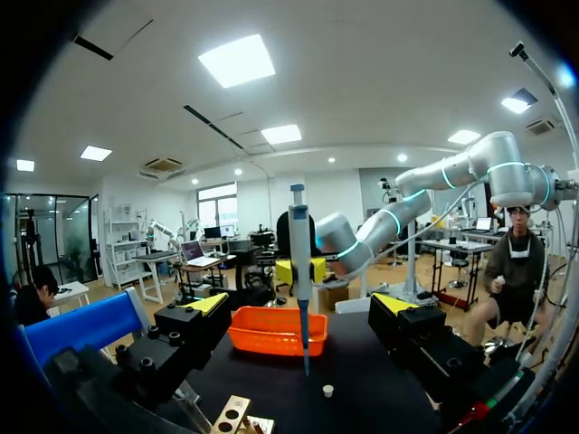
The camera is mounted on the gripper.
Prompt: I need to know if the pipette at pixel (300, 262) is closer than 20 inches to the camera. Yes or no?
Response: yes

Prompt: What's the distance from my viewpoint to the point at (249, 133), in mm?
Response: 2827 millimeters

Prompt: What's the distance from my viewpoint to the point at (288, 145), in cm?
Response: 352.9 centimeters

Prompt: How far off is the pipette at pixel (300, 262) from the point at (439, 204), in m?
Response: 6.354 meters

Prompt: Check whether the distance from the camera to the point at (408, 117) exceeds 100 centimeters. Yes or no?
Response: yes

